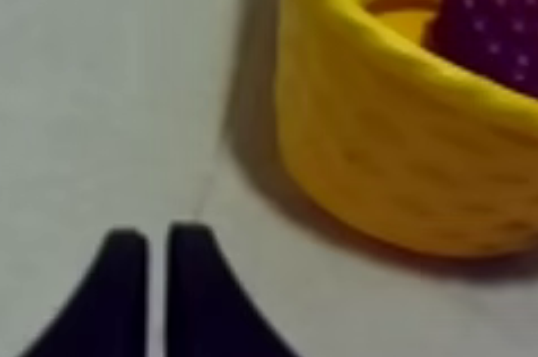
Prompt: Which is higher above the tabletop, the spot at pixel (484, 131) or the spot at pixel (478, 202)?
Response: The spot at pixel (484, 131).

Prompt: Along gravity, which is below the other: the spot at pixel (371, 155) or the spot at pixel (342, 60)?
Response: The spot at pixel (371, 155).

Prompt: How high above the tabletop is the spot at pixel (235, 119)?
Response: 0.0 inches.

